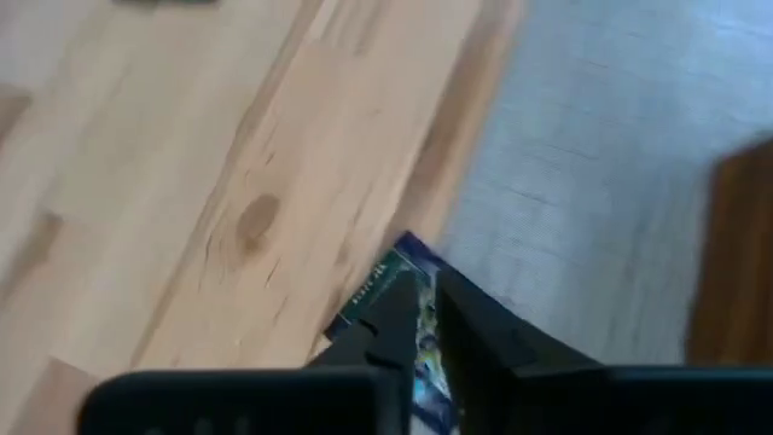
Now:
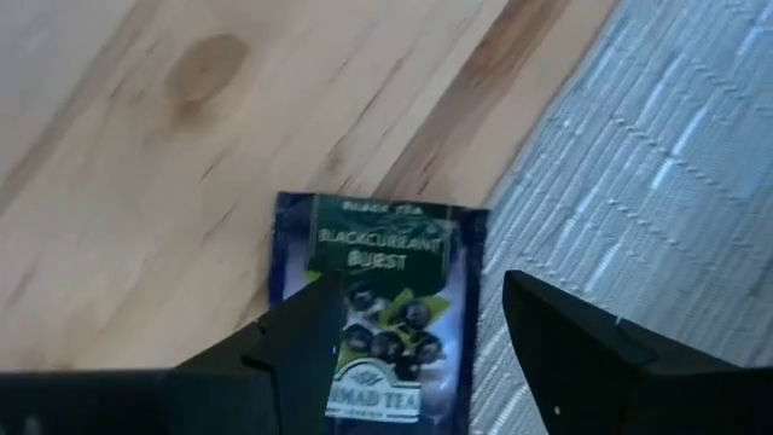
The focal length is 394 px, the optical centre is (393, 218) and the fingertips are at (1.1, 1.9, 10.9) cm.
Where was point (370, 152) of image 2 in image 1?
[364, 243]
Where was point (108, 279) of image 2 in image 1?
[224, 352]
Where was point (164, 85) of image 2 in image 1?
[235, 234]
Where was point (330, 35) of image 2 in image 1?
[324, 179]
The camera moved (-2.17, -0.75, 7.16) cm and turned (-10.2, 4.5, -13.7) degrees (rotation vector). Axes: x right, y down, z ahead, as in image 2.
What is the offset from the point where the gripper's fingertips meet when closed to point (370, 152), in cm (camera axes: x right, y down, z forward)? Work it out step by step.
Match in image 1: (364, 243)
Lens distortion: small
Corrected for the turn = (364, 243) rotated by (10.2, -4.5, 13.7) degrees = (336, 162)
Shift in x = 336 − 370 = -34 px
Pixels from centre = 336 − 393 = -57 px
Depth = (focal length × move right − pixels from centre × move ahead) ÷ shift = (394 × (-2.17) − (-57) × 7.16) ÷ (-34) = (-854.98 − (-408.12)) ÷ (-34) = -446.86 ÷ (-34) = 13.1 cm
Right of the camera = (x − centre x) × depth ÷ focal length = (370 − 393) × 13.1 ÷ 394 = -0.8 cm
Down from the camera = (y − centre y) × depth ÷ focal length = (152 − 218) × 13.1 ÷ 394 = -2.2 cm
Offset = (right, down, depth) − fingertips = (-0.8, -2.2, 13.1) − (1.1, 1.9, 10.9) = (-1.9, -4.1, 2.2) cm
If I closed now, would that point be between the fingertips? no
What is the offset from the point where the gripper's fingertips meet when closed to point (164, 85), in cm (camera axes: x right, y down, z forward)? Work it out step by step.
Match in image 1: (235, 234)
Lens distortion: small
Corrected for the turn = (235, 234) rotated by (10.2, -4.5, 13.7) degrees = (204, 119)
Shift in x = 204 − 164 = 40 px
Pixels from centre = 204 − 393 = -189 px
Depth = (focal length × move right − pixels from centre × move ahead) ÷ shift = (394 × (-2.17) − (-189) × 7.16) ÷ 40 = (-854.98 − (-1353.24)) ÷ 40 = 498.26 ÷ 40 = 12.5 cm
Right of the camera = (x − centre x) × depth ÷ focal length = (164 − 393) × 12.5 ÷ 394 = -7.3 cm
Down from the camera = (y − centre y) × depth ÷ focal length = (85 − 218) × 12.5 ÷ 394 = -4.2 cm
Offset = (right, down, depth) − fingertips = (-7.3, -4.2, 12.5) − (1.1, 1.9, 10.9) = (-8.4, -6.1, 1.6) cm
If I closed now, would that point be between the fingertips? no
